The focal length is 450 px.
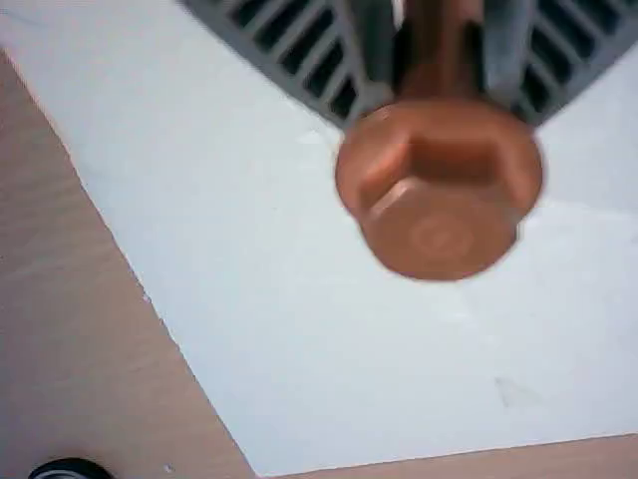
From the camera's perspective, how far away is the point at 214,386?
265 millimetres

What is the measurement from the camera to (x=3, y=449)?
0.227 m

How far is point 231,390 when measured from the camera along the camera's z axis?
0.871ft

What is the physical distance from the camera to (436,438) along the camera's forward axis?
282 millimetres

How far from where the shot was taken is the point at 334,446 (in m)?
0.267
